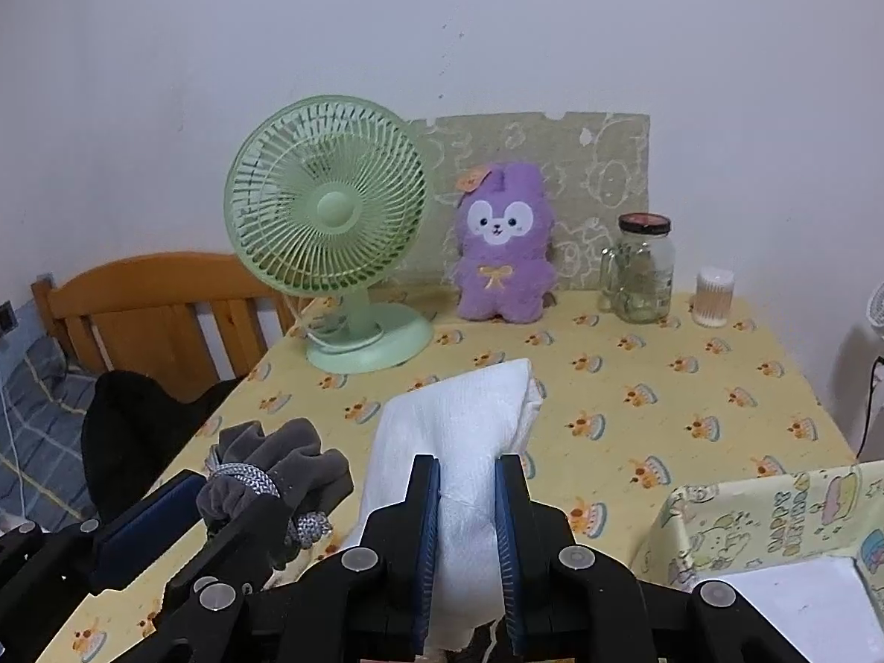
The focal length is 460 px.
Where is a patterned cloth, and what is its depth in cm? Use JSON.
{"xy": [652, 410], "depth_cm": 43.1}
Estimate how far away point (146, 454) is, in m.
0.708
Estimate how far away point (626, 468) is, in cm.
36.8
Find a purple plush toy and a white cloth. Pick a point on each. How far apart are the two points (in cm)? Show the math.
Purple plush toy: pixel (503, 221), depth ~ 58.8 cm
White cloth: pixel (477, 416), depth ~ 13.2 cm
Offset in the image plane ~ 19.9 cm
Depth offset = 58.8 - 13.2 = 45.6 cm
Distance = sqrt(offset in the image plane**2 + depth offset**2) = sqrt(19.9**2 + 45.6**2) = 49.8 cm
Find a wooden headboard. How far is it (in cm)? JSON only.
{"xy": [142, 305], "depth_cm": 82.0}
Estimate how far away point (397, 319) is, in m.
0.619
